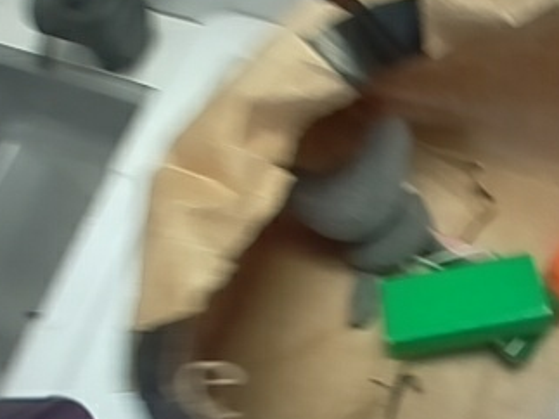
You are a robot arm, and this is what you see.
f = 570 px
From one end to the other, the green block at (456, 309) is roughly 6.0cm.
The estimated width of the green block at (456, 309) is 3.1cm.
